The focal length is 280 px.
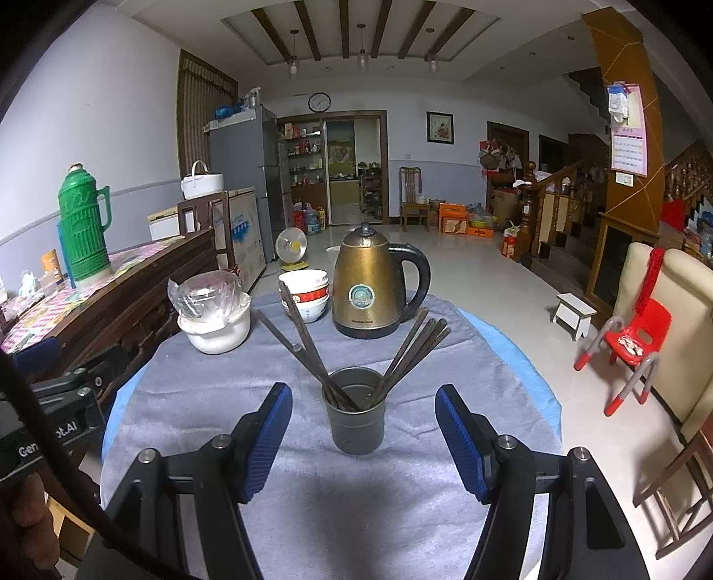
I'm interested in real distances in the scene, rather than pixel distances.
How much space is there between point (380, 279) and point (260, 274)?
7.638 feet

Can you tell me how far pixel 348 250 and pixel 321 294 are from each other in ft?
0.424

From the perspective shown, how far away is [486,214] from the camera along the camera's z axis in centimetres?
403.3

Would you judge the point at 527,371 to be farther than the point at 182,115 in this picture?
No

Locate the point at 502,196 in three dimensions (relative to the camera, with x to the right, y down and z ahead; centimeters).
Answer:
(245.3, -205.5, 396.6)

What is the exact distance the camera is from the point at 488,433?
80 millimetres

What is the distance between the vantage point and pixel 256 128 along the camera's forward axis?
2203 millimetres

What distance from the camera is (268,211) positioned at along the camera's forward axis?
2.656 meters

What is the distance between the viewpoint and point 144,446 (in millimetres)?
311

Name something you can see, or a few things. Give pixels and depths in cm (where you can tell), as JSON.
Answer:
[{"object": "lighter blue table cover", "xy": [513, 353], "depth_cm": 50.9}, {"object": "ribbed green thermos", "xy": [84, 228]}, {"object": "dull grey metal cup", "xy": [355, 417], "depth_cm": 29.7}, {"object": "bronze-gold kettle", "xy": [368, 286], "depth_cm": 53.4}, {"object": "white pot", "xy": [219, 337], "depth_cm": 51.6}, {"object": "chopsticks", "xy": [312, 357], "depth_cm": 30.6}]

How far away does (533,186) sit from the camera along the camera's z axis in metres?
2.287

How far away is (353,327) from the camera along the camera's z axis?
57.4 centimetres

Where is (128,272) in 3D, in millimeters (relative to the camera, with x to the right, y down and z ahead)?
(-596, -108, 505)

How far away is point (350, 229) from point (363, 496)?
4322 mm

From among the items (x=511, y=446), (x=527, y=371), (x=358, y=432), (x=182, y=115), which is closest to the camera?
(x=511, y=446)

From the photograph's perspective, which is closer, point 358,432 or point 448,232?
point 358,432

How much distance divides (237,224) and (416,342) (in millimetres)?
2177

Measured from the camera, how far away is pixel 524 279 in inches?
92.97
